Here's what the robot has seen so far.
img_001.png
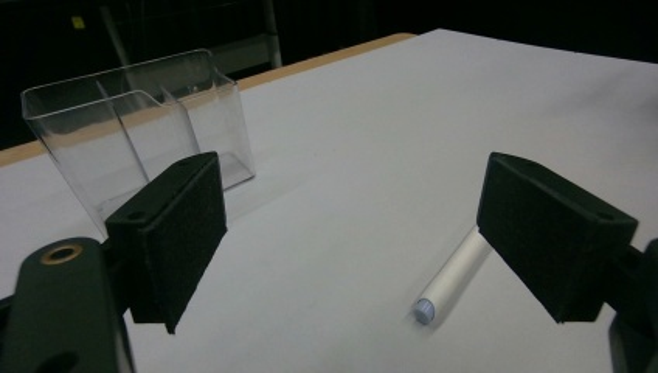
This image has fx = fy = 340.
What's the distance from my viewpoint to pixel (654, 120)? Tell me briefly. The distance from the camera to pixel (654, 120) is 340 millimetres.
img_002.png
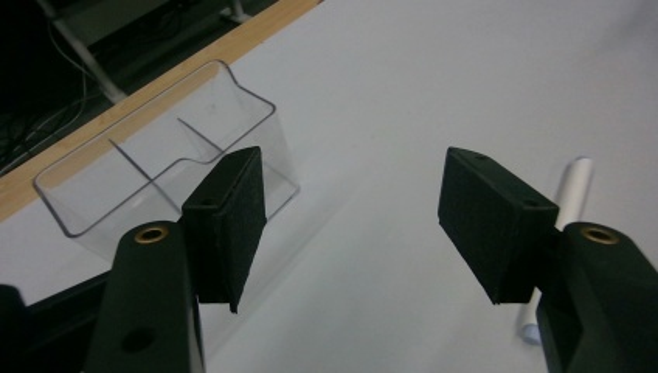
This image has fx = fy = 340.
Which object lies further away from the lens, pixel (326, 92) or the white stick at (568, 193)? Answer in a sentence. Of the pair pixel (326, 92) and the white stick at (568, 193), the one farther out is pixel (326, 92).
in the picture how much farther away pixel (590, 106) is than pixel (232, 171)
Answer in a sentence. Along the optical axis, pixel (590, 106) lies beyond pixel (232, 171) by 197 millimetres.
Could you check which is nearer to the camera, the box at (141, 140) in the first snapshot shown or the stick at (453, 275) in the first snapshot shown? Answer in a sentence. Of the box at (141, 140) in the first snapshot shown and the stick at (453, 275) in the first snapshot shown, the lower depth value goes to the stick.
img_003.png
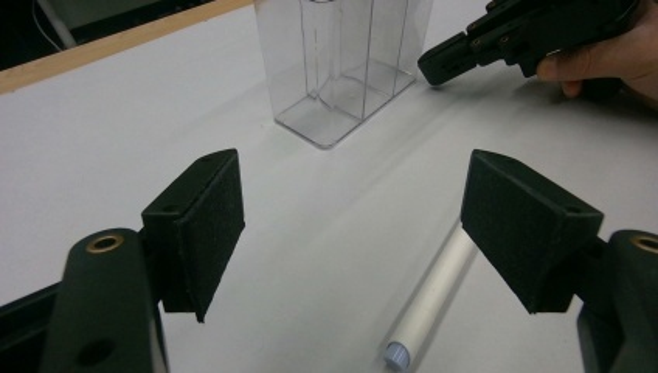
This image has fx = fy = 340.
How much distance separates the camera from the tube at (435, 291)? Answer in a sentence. The z-distance from the camera to the tube at (435, 291) is 160 millimetres.
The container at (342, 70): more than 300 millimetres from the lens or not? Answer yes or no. no
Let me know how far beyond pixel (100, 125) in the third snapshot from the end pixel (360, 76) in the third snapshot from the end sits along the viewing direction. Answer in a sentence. Seen from the camera, pixel (360, 76) in the third snapshot from the end lies further off than pixel (100, 125) in the third snapshot from the end by about 284 millimetres.
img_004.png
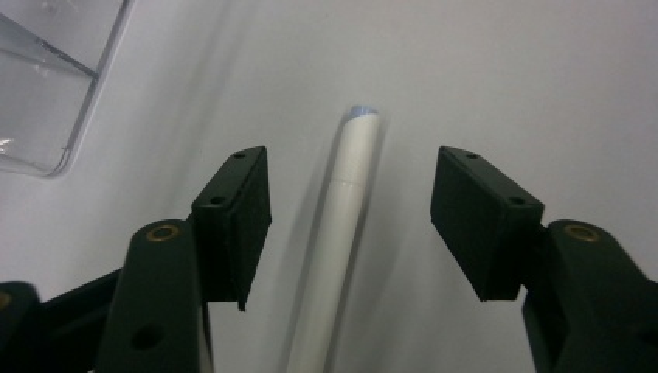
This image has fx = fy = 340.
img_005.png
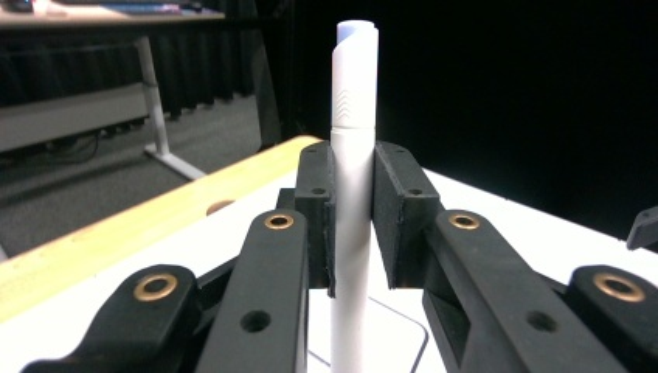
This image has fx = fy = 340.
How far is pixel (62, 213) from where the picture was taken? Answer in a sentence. In this image, the depth of pixel (62, 213) is roughly 1286 millimetres.
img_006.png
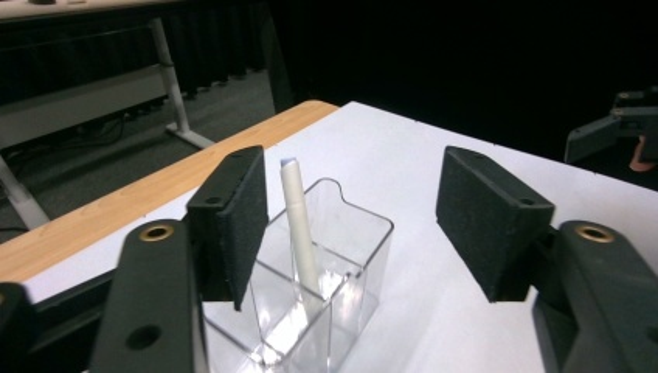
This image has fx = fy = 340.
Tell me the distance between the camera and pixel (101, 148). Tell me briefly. The depth of pixel (101, 148) is 1697 millimetres.
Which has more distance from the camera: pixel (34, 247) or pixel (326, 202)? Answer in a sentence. In this photo, of pixel (326, 202) and pixel (34, 247), the more distant one is pixel (34, 247).
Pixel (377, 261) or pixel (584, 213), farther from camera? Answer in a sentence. Between pixel (377, 261) and pixel (584, 213), the more distant from the lens is pixel (584, 213).
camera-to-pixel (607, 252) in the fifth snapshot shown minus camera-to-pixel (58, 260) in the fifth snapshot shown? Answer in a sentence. The camera's distance to pixel (607, 252) in the fifth snapshot shown is greater than its distance to pixel (58, 260) in the fifth snapshot shown by 51 millimetres.
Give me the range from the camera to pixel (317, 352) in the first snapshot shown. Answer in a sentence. The distance from the camera to pixel (317, 352) in the first snapshot shown comes out to 172 millimetres.
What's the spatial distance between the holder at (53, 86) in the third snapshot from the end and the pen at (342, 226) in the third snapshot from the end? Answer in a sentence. The distance from the holder at (53, 86) in the third snapshot from the end to the pen at (342, 226) in the third snapshot from the end is 128 millimetres.
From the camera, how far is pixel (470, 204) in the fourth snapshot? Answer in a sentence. Pixel (470, 204) in the fourth snapshot has a depth from the camera of 82 millimetres.
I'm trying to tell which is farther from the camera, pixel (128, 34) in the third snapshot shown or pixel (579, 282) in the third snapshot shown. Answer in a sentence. Measured from the camera, the farther of pixel (128, 34) in the third snapshot shown and pixel (579, 282) in the third snapshot shown is pixel (128, 34) in the third snapshot shown.
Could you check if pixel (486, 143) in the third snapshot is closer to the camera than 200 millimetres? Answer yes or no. no
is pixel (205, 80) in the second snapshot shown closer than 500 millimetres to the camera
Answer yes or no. yes
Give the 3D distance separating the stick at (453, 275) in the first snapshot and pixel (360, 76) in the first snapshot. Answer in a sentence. The stick at (453, 275) in the first snapshot and pixel (360, 76) in the first snapshot sit about 365 millimetres from each other.
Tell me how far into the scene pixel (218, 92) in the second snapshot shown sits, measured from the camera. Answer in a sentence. From the lens, pixel (218, 92) in the second snapshot shown is about 234 millimetres away.
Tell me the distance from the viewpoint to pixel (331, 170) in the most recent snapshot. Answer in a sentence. Seen from the camera, pixel (331, 170) in the most recent snapshot lies at a depth of 432 millimetres.
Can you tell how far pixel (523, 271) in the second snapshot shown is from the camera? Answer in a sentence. The distance from the camera to pixel (523, 271) in the second snapshot shown comes out to 76 millimetres.
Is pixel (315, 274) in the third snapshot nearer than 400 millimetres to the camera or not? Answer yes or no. yes
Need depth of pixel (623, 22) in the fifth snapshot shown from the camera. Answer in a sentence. From the lens, pixel (623, 22) in the fifth snapshot shown is about 470 millimetres away.
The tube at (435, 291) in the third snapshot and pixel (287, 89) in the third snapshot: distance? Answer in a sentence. Taking depth into account, the tube at (435, 291) in the third snapshot and pixel (287, 89) in the third snapshot are 156 millimetres apart.
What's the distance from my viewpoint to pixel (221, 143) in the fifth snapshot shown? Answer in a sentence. The estimated depth of pixel (221, 143) in the fifth snapshot shown from the camera is 1891 millimetres.
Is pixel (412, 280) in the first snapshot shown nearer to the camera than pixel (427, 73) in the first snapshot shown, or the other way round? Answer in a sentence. Of pixel (427, 73) in the first snapshot shown and pixel (412, 280) in the first snapshot shown, the one in front from the camera's view is pixel (412, 280) in the first snapshot shown.
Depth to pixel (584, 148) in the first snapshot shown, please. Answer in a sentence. The depth of pixel (584, 148) in the first snapshot shown is 309 millimetres.
